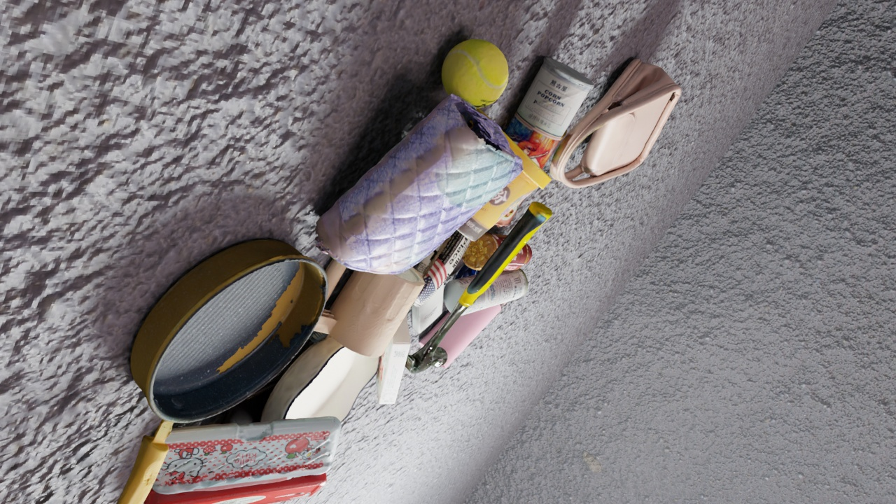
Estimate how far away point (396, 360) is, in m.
0.898
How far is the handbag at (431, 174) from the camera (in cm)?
63.9
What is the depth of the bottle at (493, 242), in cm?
101.6
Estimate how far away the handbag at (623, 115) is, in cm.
105.7
